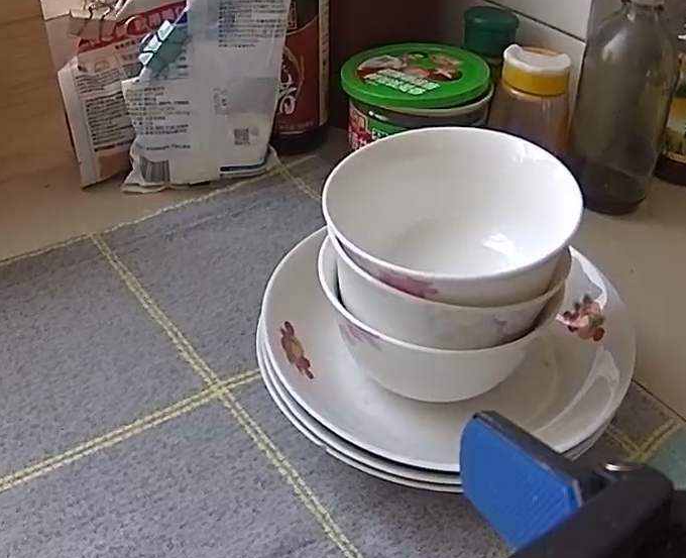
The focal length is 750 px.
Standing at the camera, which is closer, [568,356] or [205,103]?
[568,356]

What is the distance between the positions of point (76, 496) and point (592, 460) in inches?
9.47

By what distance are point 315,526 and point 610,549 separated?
0.24 m

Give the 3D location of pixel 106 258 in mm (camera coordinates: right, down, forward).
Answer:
(-145, -12, 449)

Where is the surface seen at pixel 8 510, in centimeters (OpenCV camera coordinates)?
(-14.6, 10.6, 30.2)

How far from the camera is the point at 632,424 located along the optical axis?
1.188 feet

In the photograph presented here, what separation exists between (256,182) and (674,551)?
1.503ft

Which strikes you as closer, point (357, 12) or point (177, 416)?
point (177, 416)

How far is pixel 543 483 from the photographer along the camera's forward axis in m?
0.12

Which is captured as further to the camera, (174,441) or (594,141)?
(594,141)

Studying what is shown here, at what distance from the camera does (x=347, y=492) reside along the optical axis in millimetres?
327

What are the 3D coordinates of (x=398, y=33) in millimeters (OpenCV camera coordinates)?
(47, -188, 562)

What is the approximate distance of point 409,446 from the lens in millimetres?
320

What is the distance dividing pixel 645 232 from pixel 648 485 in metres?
0.44

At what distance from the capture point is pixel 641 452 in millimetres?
347

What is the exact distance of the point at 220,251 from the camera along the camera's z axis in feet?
1.50

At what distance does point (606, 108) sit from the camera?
0.48m

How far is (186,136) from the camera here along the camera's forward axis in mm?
490

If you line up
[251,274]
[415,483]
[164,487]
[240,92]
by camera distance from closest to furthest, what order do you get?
[415,483] < [164,487] < [251,274] < [240,92]

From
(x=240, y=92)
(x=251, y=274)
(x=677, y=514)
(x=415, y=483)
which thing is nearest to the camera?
(x=677, y=514)

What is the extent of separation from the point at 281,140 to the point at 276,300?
0.22 metres

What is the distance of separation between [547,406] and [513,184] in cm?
10.4

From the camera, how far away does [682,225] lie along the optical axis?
1.678 ft
